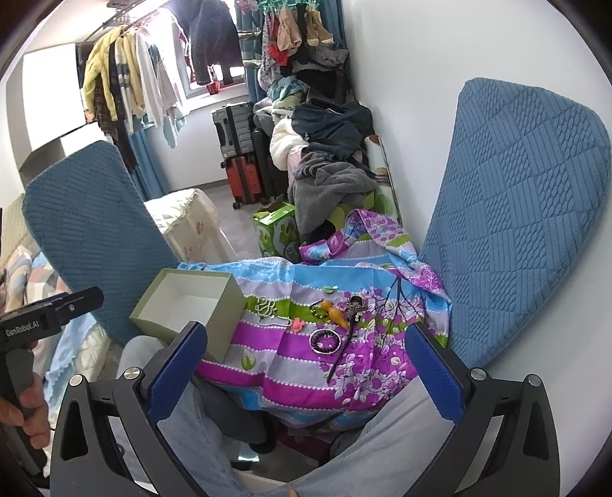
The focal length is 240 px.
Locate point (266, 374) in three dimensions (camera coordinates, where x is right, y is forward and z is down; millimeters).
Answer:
(-72, 406, 229)

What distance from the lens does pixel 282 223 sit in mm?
1031

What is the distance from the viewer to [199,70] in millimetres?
930

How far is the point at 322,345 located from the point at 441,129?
0.603m

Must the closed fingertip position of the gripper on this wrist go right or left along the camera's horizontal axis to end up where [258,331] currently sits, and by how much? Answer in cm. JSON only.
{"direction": "left", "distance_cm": 10.5}

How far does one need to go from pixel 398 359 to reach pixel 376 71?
112.8 cm

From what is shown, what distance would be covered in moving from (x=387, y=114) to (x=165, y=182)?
2.463 meters

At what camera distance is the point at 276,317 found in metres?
0.528

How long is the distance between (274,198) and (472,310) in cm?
162.9

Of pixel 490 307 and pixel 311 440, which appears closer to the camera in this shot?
pixel 490 307

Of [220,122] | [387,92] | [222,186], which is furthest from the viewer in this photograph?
[222,186]

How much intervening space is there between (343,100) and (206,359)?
149.6cm

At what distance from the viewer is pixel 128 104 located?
890 mm

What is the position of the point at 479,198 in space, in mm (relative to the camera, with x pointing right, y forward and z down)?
(305, 315, -99)

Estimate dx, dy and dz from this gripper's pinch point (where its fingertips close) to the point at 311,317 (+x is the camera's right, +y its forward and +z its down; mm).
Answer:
(17, 395, 106)

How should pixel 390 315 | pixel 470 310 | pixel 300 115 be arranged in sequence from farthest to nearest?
1. pixel 300 115
2. pixel 390 315
3. pixel 470 310

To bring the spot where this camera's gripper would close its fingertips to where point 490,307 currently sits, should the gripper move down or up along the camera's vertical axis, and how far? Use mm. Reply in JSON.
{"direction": "down", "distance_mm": 46}

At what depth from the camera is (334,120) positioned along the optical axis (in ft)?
3.233

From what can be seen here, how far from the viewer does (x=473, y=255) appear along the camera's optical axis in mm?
340

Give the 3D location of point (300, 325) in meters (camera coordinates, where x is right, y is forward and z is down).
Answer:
(-0.008, 0.502, 0.155)

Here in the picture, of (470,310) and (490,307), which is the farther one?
(470,310)

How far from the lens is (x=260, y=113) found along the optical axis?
1439 millimetres

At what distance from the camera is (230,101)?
5.777 feet

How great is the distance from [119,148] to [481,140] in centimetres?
203.5

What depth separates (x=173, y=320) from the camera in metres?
0.556

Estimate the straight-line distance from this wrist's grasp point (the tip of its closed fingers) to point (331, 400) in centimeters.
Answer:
33.7

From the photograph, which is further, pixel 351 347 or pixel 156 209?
pixel 156 209
